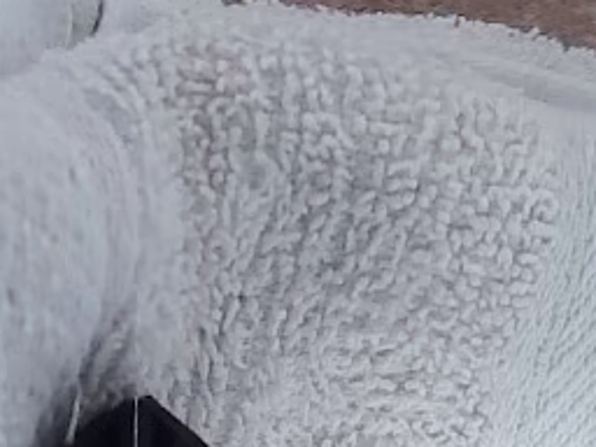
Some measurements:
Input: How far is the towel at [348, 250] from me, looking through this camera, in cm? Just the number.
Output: 16.4
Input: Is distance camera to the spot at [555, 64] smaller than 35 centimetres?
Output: Yes.
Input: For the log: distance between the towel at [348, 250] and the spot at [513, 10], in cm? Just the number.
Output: 4.4
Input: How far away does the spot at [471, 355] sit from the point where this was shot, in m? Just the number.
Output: 0.171
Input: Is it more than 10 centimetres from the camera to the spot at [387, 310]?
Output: Yes.
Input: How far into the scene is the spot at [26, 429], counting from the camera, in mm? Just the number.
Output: 135
